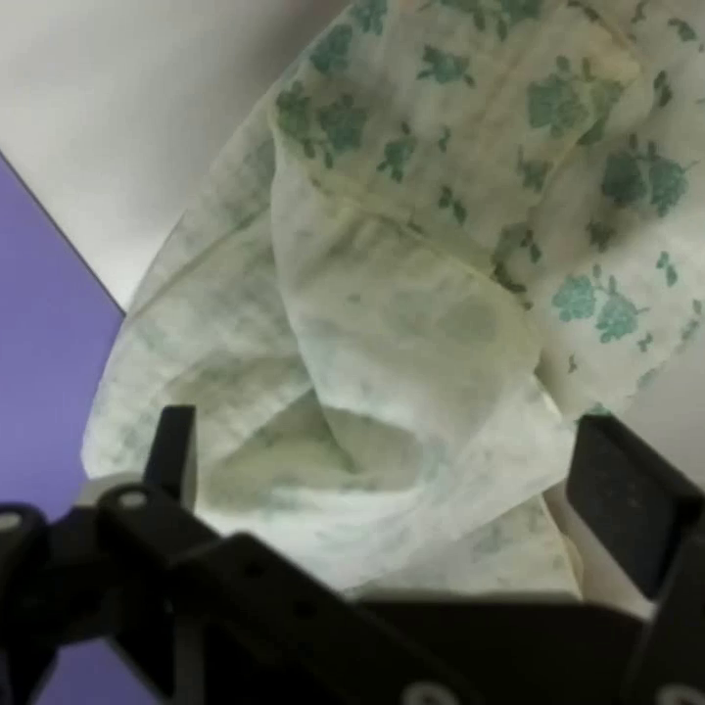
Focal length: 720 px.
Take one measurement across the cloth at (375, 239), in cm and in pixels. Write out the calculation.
Real size ≈ 14.8 cm
Edges: (222, 151), (636, 390)
Size in the image = sqrt((636 - 222)^2 + (390 - 151)^2) = 478 px
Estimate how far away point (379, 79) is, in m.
0.184
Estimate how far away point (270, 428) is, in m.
0.195
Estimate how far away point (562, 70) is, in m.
0.171
